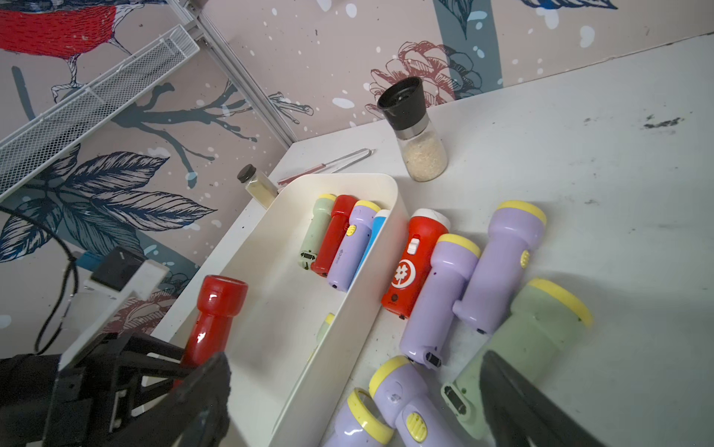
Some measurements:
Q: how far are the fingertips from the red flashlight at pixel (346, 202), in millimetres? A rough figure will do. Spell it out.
Three hundred eight millimetres.
